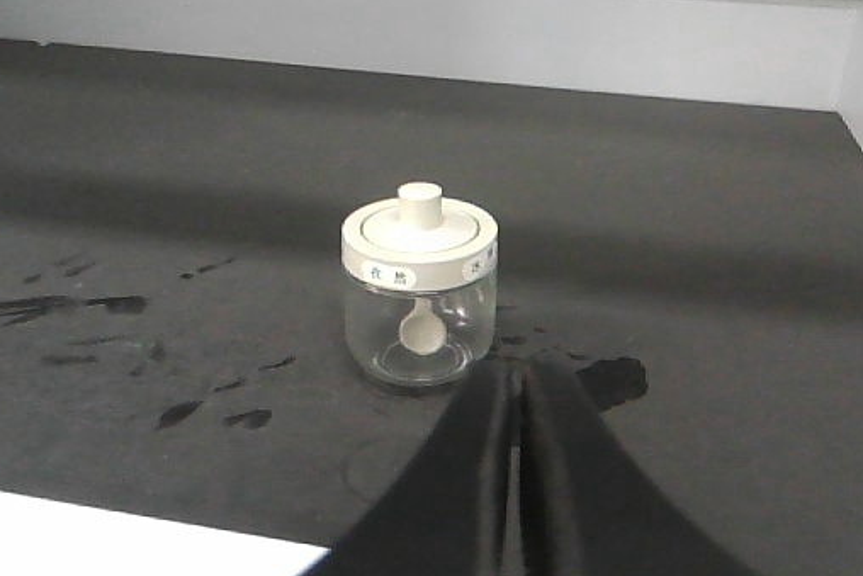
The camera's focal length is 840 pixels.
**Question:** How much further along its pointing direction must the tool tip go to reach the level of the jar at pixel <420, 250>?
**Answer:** The jar at pixel <420, 250> is 27.4 centimetres ahead.

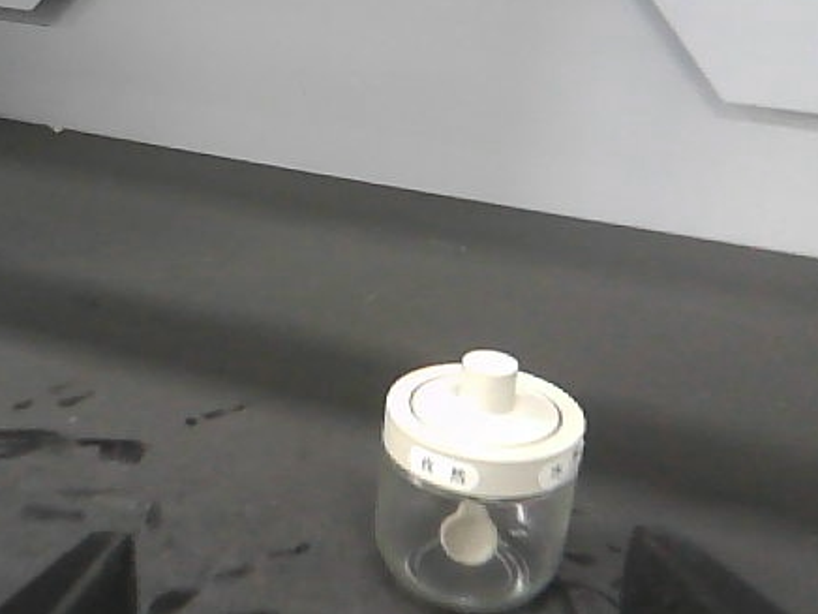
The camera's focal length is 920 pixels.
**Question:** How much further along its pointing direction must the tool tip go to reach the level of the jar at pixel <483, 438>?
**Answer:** The jar at pixel <483, 438> is 21.9 centimetres ahead.

